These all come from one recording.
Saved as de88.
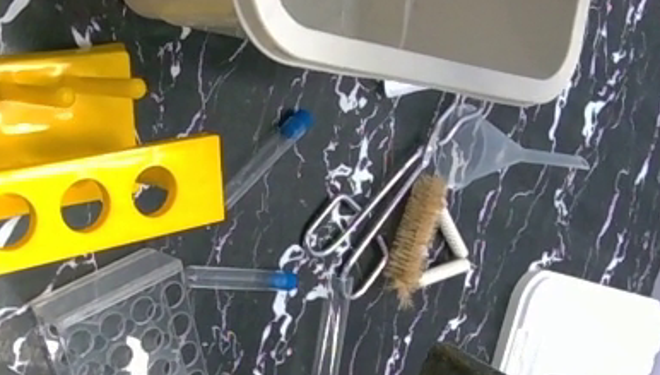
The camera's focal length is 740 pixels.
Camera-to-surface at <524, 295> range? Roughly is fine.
67 cm.

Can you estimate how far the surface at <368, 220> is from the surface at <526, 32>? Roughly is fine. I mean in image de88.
17 cm.

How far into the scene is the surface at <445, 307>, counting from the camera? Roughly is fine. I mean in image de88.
61 cm.

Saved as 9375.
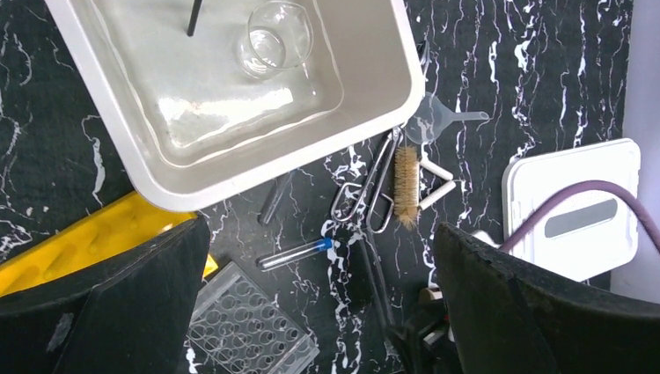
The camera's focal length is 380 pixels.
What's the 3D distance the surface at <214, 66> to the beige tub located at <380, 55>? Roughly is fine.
16 cm.

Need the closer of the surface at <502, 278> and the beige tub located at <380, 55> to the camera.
The surface at <502, 278>.

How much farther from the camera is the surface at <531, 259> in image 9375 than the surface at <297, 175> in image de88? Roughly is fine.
8 cm.

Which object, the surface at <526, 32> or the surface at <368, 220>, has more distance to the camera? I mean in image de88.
The surface at <368, 220>.

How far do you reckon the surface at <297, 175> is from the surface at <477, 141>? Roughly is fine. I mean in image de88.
19 cm.

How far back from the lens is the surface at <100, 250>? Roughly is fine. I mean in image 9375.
33 cm.

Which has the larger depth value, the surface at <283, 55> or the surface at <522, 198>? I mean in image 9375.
The surface at <522, 198>.

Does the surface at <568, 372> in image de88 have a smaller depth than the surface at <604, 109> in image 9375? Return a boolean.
False

